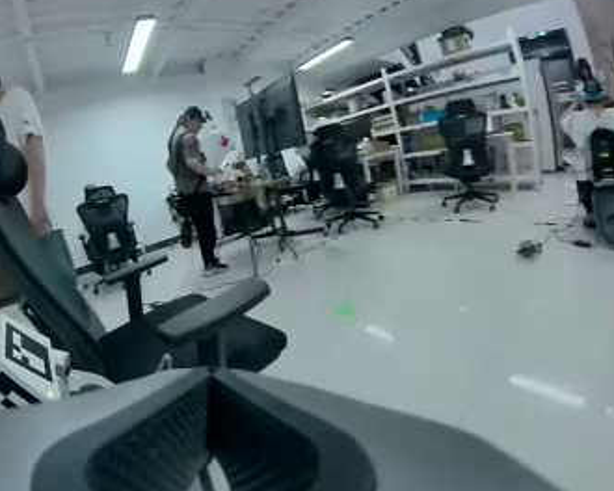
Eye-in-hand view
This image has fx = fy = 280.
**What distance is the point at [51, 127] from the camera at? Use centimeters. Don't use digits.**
two hundred forty-six centimetres

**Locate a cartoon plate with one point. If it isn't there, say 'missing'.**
missing

